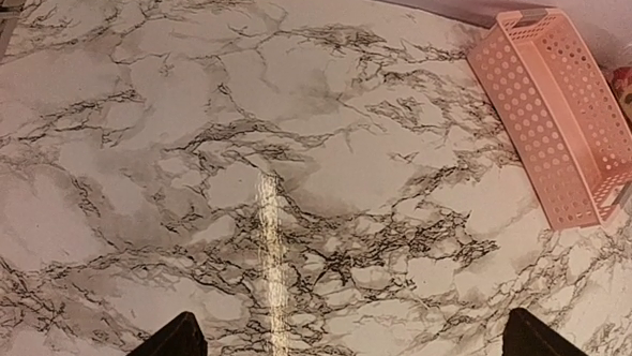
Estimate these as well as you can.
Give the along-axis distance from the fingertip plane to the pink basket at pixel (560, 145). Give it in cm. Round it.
28 cm
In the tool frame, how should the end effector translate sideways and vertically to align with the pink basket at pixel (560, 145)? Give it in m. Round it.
0.24 m right / 0.07 m down
